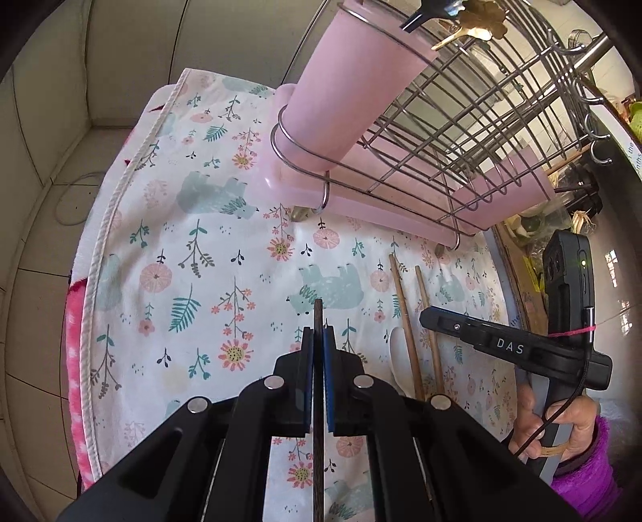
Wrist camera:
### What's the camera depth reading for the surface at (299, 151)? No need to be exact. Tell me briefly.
Maybe 6 in.

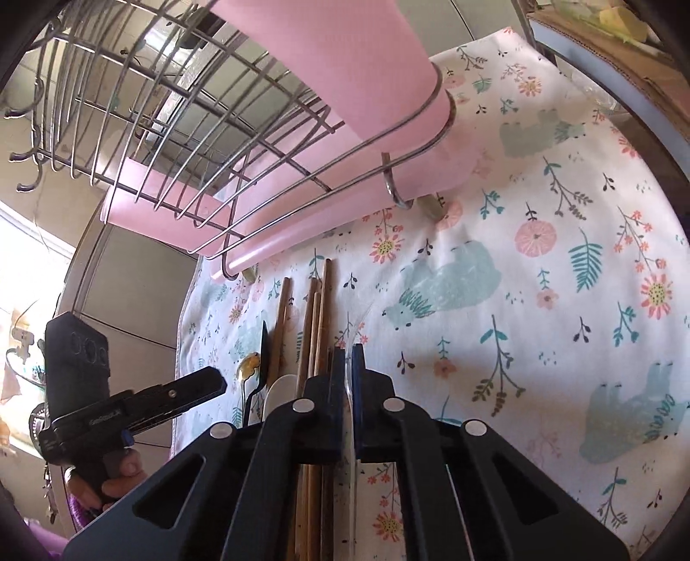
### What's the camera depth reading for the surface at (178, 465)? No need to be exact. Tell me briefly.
Maybe 2 in.

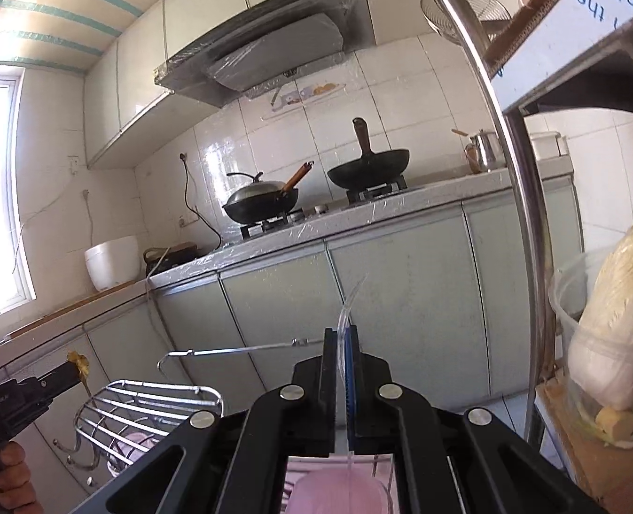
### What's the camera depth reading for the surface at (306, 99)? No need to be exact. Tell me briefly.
Maybe 51 in.

